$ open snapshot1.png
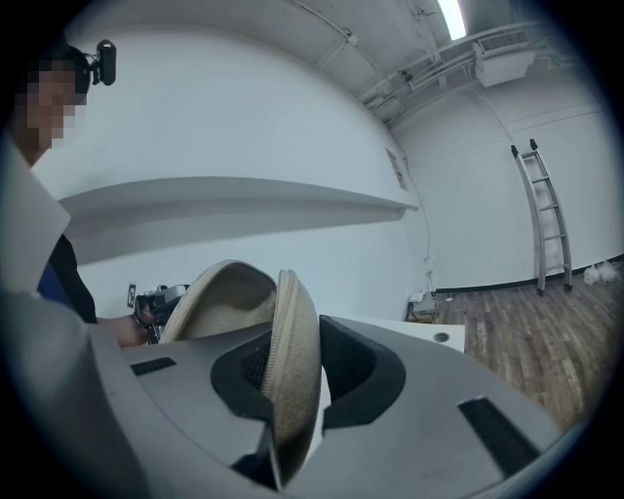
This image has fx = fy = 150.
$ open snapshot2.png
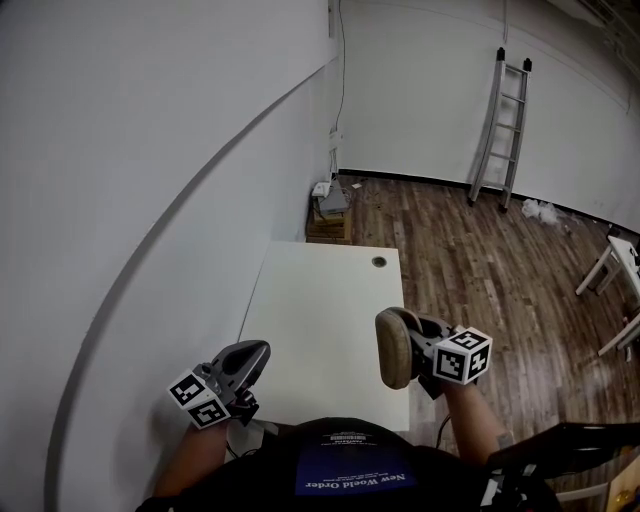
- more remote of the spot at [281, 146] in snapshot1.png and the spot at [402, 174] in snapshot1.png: spot at [402, 174] in snapshot1.png
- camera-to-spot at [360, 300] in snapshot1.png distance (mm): 954
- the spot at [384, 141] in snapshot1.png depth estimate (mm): 1682
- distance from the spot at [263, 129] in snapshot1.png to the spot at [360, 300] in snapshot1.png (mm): 1109
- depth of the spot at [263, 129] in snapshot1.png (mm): 482
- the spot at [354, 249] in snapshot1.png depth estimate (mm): 993
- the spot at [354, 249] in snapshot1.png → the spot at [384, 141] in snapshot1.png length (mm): 1814
